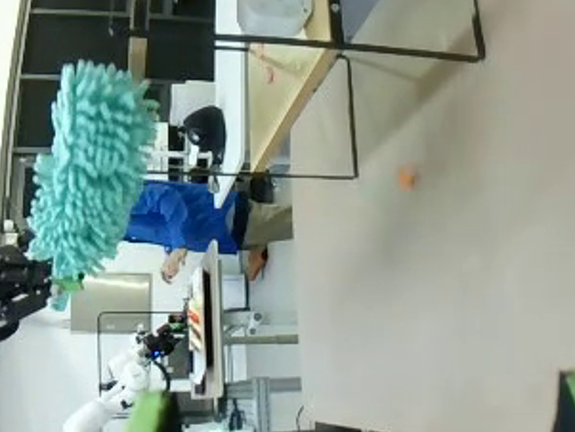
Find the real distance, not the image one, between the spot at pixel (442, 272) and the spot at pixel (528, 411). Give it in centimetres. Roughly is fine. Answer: 21
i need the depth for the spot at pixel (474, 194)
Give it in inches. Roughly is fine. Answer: 27
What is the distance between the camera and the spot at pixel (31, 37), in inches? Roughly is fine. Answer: 202
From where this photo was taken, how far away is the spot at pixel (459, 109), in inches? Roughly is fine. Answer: 28
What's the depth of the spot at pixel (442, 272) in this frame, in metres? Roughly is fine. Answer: 0.74
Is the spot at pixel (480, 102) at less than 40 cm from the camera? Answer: no
